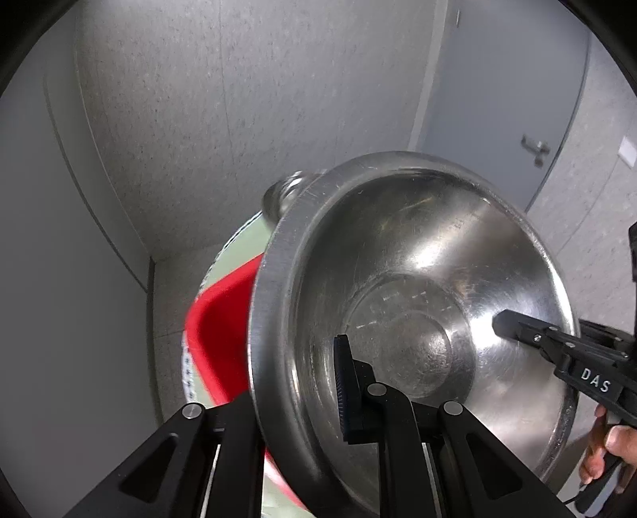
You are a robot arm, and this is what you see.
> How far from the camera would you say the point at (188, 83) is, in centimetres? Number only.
80.6
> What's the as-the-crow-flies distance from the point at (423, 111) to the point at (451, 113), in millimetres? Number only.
255
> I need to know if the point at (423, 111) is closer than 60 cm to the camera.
nope
